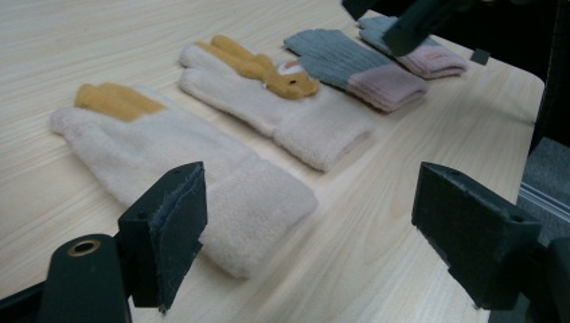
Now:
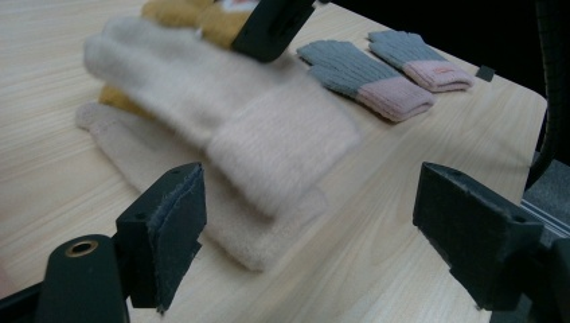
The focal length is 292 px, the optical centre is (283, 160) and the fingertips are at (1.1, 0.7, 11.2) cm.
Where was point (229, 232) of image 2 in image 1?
[211, 238]
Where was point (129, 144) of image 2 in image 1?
[106, 150]
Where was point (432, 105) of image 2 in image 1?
[425, 92]
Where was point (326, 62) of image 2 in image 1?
[314, 52]
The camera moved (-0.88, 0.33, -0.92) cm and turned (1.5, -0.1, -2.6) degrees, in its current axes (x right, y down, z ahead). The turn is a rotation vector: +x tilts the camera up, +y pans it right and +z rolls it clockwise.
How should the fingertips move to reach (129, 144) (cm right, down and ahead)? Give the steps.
In image 1: (106, 150)
Lens distortion: small
Corrected for the turn = (106, 150) rotated by (-1.5, 0.1, 2.6) degrees = (107, 150)
Shift in x = 107 − 129 = -22 px
Pixels from centre = 107 − 283 = -176 px
Depth = (focal length × move right − pixels from centre × move ahead) ÷ shift = (292 × (-0.88) − (-176) × (-0.92)) ÷ (-22) = (-256.96 − 161.92) ÷ (-22) = -418.88 ÷ (-22) = 19.0 cm
Right of the camera = (x − centre x) × depth ÷ focal length = (129 − 283) × 19.0 ÷ 292 = -10.0 cm
Down from the camera = (y − centre y) × depth ÷ focal length = (144 − 160) × 19.0 ÷ 292 = -1.0 cm
From the fingertips = (right, down, depth) − fingertips = (-10.0, -1.0, 19.0) − (1.1, 0.7, 11.2) = (-11.1, -1.7, 7.8) cm
Between the fingers? no
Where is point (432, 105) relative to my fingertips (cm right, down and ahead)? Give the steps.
In image 1: (425, 92)
Lens distortion: small
Corrected for the turn = (425, 92) rotated by (-1.5, 0.1, 2.6) degrees = (428, 106)
Shift in x = 428 − 432 = -4 px, too small to triangulate
Depth by eye ≈ 30.6 cm
Right of the camera = (x − centre x) × depth ÷ focal length = (432 − 283) × 30.6 ÷ 292 = 15.6 cm
Down from the camera = (y − centre y) × depth ÷ focal length = (105 − 160) × 30.6 ÷ 292 = -5.8 cm
From the fingertips = (right, down, depth) − fingertips = (15.6, -5.8, 30.6) − (1.1, 0.7, 11.2) = (14.5, -6.5, 19.4) cm
Between the fingers? no
